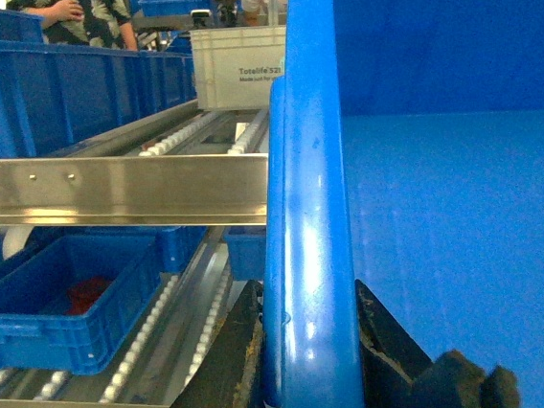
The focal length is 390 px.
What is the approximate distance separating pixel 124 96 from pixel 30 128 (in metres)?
0.394

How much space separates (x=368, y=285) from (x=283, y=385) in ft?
0.566

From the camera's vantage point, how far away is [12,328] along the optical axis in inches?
32.73

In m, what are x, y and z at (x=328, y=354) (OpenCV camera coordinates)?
(0.010, 0.028, 0.072)

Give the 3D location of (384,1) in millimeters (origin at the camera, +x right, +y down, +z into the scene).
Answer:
(59, -107, 204)

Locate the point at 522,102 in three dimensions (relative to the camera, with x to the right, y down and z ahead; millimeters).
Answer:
(183, -74, 282)

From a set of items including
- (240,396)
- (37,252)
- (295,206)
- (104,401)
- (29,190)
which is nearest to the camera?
(240,396)

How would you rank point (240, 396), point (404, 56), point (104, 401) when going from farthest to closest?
point (104, 401), point (404, 56), point (240, 396)

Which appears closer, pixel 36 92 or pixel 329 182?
pixel 329 182

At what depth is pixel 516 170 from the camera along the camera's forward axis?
0.877 feet

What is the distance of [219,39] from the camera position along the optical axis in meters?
1.199

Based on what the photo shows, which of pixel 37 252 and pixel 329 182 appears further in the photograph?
pixel 37 252

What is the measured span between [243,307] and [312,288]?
1.5 centimetres

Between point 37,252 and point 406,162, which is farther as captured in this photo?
point 37,252

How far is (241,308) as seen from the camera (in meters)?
0.082

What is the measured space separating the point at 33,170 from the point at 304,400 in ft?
1.692

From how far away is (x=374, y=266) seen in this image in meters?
0.237

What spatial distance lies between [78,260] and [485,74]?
122.0cm

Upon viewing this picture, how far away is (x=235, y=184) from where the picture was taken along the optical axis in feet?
1.407

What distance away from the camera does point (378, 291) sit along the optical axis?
230 millimetres

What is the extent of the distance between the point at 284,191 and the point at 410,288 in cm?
17.2

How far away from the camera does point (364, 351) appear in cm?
7.4

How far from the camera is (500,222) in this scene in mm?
252
